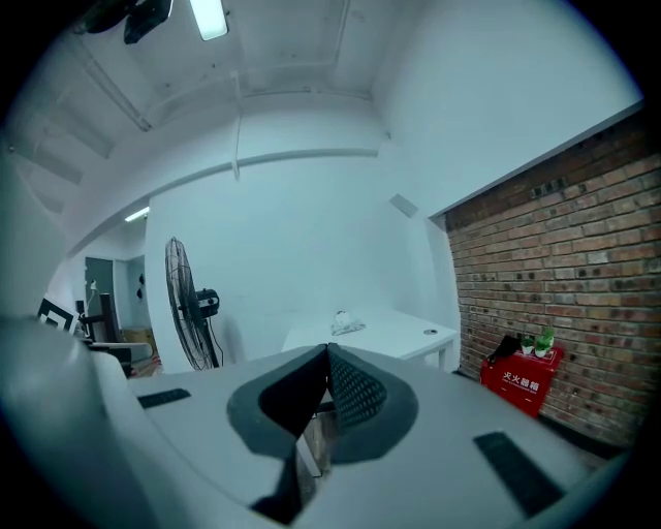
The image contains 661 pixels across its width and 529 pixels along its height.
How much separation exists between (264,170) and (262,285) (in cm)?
89.0

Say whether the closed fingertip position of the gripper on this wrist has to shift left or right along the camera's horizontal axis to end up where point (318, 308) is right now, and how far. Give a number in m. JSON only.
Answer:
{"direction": "left", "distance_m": 0.066}

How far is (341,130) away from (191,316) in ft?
5.773

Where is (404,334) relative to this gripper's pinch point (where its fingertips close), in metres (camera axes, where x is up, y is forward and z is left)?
(-0.262, 0.546, -0.357)

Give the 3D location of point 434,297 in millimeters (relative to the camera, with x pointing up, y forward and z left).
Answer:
(-223, 1012, -775)

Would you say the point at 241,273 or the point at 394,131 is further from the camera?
the point at 394,131

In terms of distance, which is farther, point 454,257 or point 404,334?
point 454,257

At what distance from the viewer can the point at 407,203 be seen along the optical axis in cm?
105.3

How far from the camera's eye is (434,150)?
0.794 m

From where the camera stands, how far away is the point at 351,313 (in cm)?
106.2

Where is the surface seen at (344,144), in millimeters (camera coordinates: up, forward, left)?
(1028, 1101, -126)

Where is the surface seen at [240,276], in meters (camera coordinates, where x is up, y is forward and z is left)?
(-0.066, 0.988, 0.615)

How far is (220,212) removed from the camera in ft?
3.280

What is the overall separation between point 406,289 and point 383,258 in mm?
307

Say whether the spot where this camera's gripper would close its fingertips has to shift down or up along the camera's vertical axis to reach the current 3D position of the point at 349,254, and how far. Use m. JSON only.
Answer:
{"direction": "up", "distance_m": 0.140}

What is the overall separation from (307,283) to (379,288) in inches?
20.60

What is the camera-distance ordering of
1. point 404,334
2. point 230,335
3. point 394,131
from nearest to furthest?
point 404,334 → point 230,335 → point 394,131

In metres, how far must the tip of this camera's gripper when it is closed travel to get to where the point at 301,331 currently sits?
0.923

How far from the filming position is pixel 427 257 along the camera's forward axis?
3.441ft

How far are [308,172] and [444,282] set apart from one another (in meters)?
1.343

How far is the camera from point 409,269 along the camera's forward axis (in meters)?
1.148

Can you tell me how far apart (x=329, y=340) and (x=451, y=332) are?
0.568 m

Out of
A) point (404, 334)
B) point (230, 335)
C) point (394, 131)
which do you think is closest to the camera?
point (404, 334)

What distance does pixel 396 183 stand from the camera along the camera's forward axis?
105.0 centimetres

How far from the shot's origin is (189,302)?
2.190ft

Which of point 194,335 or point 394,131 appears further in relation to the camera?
point 394,131

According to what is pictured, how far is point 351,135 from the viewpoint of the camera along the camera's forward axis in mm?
1117
